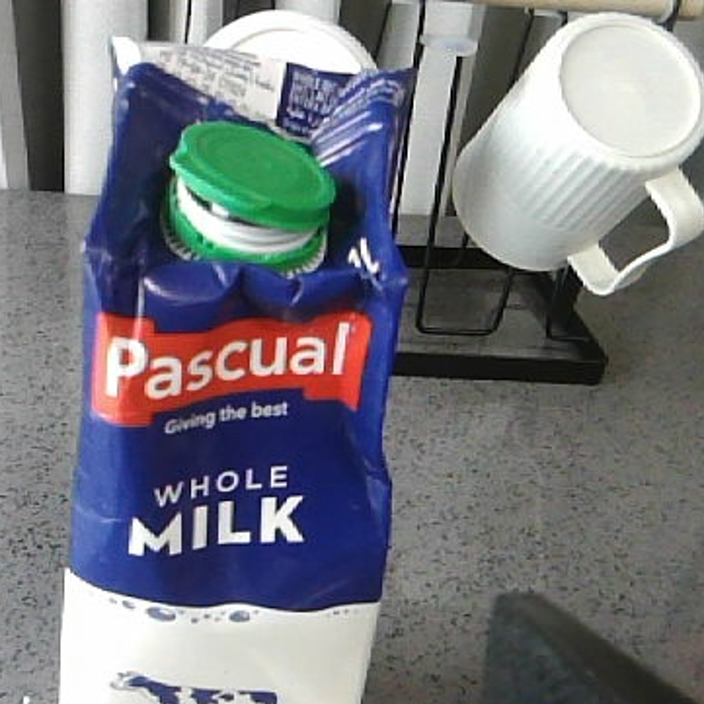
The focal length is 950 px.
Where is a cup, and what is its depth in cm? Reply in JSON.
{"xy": [593, 131], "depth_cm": 39.2}
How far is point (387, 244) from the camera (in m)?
0.171
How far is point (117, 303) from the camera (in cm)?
16.5
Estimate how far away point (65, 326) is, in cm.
49.8
